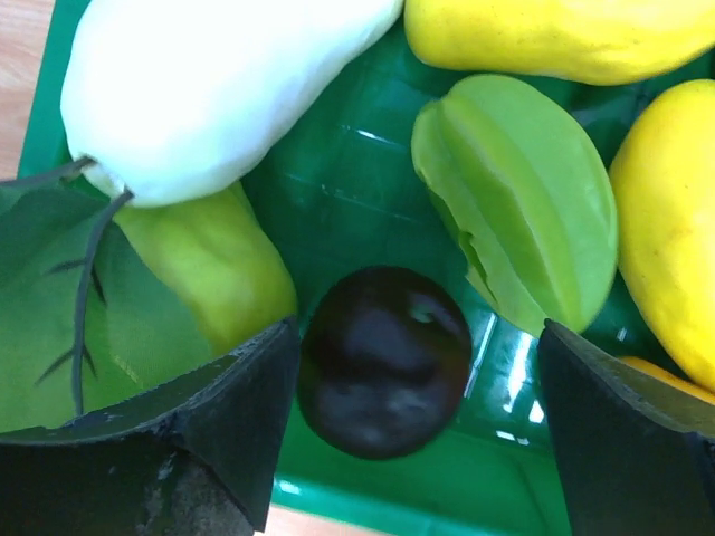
If the white radish were shoved to the right across the picture, would it head toward the middle or the edge?

the middle

In the camera image, which one lacks the other on its right side: the white radish or the dark round fruit at (383, 357)?

the dark round fruit

Shove the yellow fruit at (713, 235) toward the green leaf: does it go right or left in this picture?

left

Would denying that the dark round fruit at (383, 357) is to the right of the yellow fruit at (713, 235) be a mistake?

no

If the image were flipped top-to-bottom, would the green leaf lie to the right or left of the ridged green fruit at (518, 195)?

left

If someone denied that the green leaf is nearer the camera than the yellow fruit at (713, 235), would they be right or wrong?

wrong

